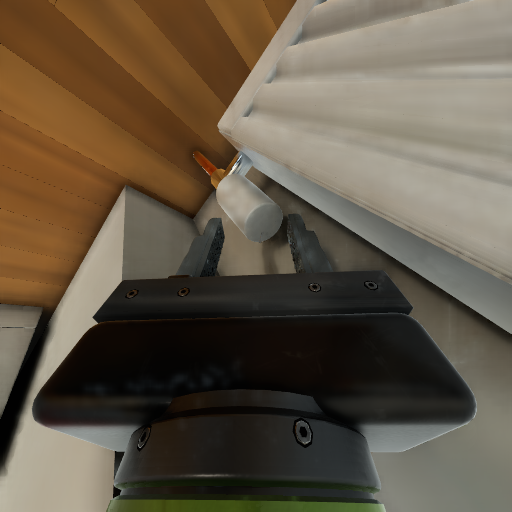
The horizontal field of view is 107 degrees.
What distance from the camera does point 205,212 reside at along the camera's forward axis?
38.3 cm

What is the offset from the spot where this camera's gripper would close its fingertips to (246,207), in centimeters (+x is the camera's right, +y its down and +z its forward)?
(-0.7, -1.6, -0.1)

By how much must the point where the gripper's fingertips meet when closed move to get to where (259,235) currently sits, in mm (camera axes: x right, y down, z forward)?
(4, 6, 13)

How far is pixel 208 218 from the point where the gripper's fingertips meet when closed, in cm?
22.9

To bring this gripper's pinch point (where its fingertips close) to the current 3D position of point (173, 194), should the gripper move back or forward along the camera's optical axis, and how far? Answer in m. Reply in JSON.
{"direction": "forward", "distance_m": 0.199}

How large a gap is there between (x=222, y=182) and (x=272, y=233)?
0.08 m

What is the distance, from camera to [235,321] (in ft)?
0.20

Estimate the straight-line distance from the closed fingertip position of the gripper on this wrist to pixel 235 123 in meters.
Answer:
0.11

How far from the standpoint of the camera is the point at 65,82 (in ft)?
0.75

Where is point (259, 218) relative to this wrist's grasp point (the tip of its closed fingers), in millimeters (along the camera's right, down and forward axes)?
(4, -7, 1)

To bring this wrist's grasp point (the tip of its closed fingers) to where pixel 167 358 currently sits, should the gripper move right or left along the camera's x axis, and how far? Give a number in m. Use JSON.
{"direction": "left", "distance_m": 0.024}

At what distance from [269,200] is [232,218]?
4.1cm

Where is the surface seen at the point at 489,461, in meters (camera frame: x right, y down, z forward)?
(0.120, 0.105, 0.097)

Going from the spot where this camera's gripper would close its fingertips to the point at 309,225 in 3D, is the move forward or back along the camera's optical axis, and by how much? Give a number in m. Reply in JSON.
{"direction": "forward", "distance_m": 0.051}

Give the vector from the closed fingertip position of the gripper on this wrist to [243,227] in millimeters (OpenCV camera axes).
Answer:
(-10, 1, 1)

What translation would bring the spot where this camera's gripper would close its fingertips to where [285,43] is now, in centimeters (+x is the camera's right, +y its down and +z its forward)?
(2.7, -16.2, 0.5)

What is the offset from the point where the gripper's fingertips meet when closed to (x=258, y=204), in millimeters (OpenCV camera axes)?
(3, -17, -6)

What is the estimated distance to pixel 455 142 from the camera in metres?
0.07

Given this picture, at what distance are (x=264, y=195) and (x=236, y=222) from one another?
0.04 meters

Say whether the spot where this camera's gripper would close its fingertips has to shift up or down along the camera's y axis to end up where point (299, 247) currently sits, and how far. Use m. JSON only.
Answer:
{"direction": "down", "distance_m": 0.020}
